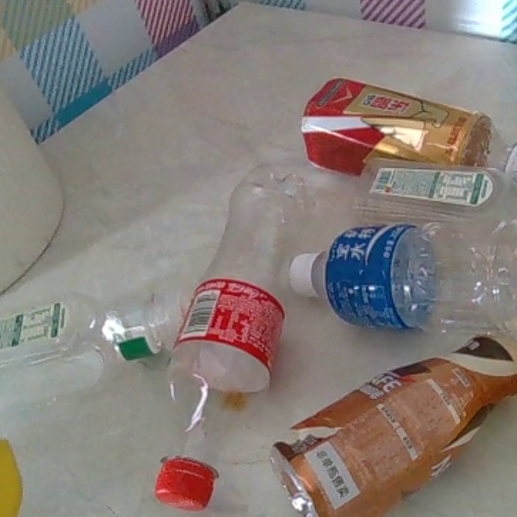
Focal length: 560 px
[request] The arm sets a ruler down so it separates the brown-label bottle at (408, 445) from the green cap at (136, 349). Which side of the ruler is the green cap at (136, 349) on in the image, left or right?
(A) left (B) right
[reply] A
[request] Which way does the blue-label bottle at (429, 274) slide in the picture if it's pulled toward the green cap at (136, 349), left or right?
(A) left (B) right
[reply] A
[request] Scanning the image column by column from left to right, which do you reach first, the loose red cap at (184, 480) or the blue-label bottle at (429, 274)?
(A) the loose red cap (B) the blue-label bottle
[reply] A
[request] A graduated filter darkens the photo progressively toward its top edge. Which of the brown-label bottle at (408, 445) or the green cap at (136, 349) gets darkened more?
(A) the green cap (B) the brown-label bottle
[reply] A
